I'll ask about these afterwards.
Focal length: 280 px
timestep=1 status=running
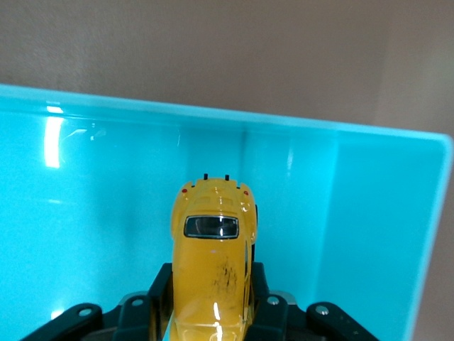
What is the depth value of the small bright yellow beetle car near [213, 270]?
Roughly 0.127 m
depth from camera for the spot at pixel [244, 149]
Roughly 0.231 m
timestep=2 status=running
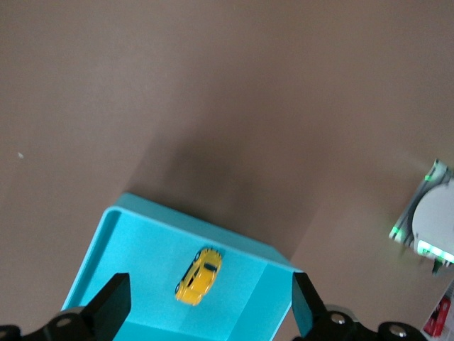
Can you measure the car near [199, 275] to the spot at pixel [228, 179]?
Roughly 0.170 m
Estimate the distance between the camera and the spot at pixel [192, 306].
Roughly 0.506 m
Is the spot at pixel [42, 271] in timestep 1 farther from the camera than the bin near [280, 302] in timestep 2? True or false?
False
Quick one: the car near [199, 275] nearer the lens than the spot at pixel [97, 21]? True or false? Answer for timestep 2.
False
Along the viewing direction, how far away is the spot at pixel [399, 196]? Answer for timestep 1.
Roughly 0.214 m
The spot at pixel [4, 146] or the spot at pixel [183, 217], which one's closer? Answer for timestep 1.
The spot at pixel [183, 217]
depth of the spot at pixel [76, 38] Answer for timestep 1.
Roughly 0.182 m
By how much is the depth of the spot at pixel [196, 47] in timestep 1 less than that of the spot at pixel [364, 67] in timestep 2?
0.285 m
